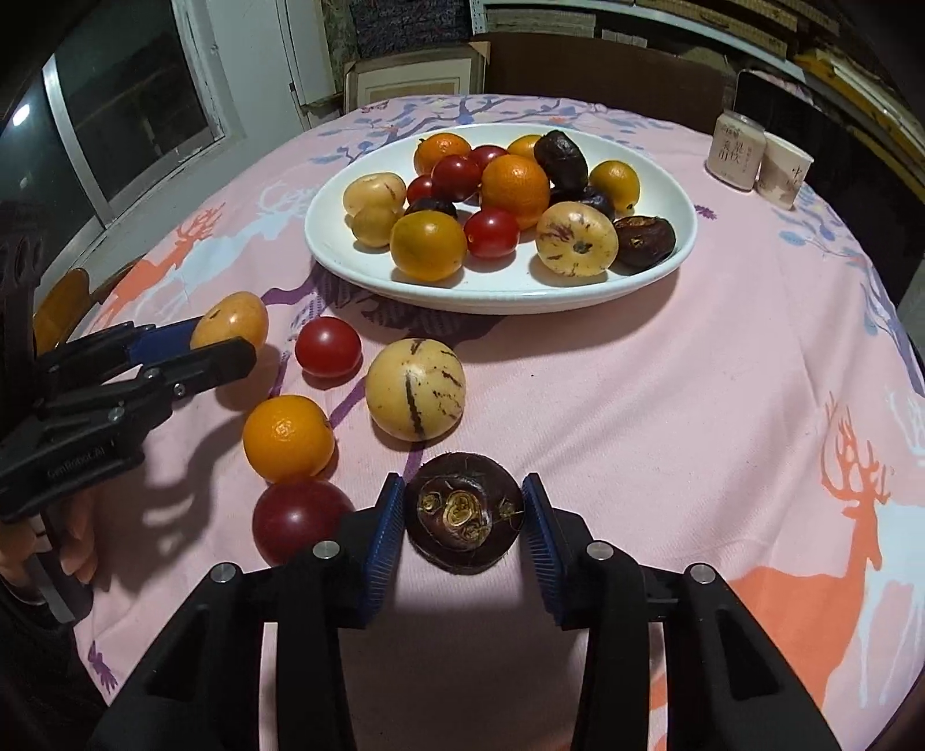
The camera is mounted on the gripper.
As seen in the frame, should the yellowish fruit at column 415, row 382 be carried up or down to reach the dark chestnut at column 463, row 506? Down
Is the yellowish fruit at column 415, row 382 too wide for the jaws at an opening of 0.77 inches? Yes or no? Yes
